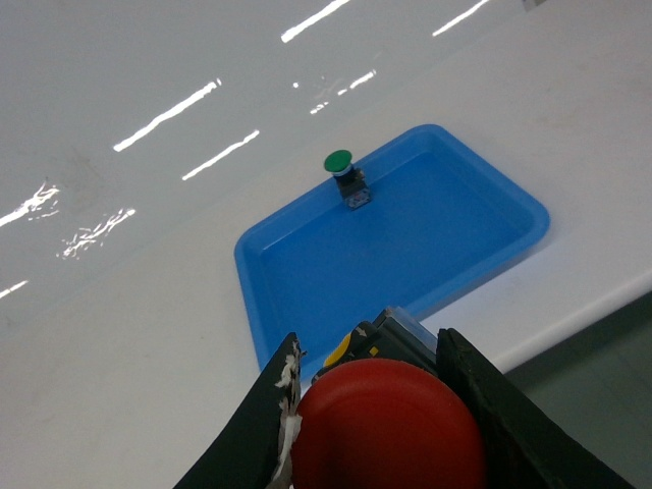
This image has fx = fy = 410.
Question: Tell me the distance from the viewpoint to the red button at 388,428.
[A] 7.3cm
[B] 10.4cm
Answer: A

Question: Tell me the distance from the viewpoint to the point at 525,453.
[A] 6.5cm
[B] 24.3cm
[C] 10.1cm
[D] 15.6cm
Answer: A

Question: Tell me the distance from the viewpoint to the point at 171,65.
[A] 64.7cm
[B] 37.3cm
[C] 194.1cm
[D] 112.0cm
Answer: A

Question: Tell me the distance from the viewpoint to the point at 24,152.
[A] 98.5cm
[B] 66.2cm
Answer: B

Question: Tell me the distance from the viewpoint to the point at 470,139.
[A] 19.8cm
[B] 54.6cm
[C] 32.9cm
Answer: B

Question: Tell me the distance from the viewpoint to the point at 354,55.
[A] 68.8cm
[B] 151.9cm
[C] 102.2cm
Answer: A

